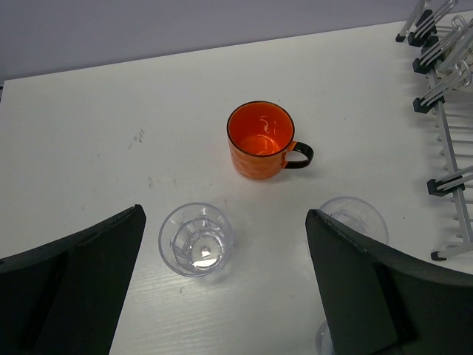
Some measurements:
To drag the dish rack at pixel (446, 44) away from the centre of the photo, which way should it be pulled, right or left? Right
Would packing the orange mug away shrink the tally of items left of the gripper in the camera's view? No
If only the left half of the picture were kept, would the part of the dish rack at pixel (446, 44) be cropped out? Yes
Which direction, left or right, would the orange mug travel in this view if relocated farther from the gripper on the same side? Right
